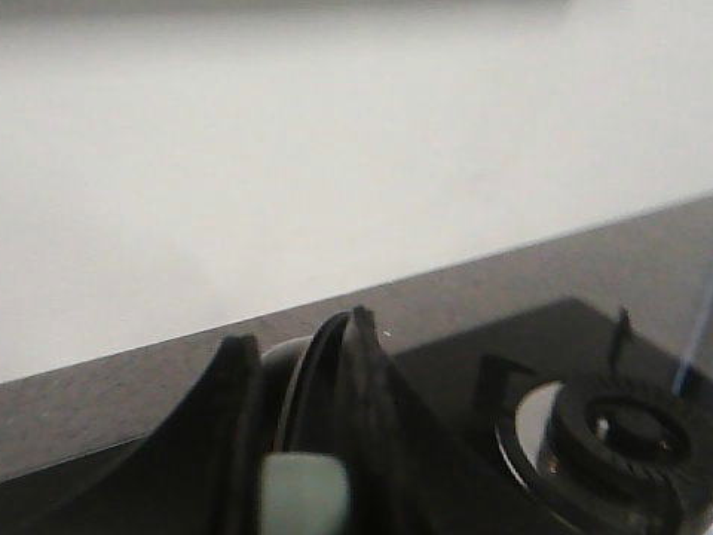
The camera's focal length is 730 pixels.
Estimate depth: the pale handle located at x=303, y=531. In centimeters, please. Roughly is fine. 9 centimeters.
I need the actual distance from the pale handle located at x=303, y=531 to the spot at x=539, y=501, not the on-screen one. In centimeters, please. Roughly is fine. 43 centimeters.
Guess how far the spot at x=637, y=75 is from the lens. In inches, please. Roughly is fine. 32 inches.
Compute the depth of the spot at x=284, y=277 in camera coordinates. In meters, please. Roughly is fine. 0.65 meters.
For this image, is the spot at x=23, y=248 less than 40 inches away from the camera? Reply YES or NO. YES.
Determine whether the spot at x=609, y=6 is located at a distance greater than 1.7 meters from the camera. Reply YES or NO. NO.
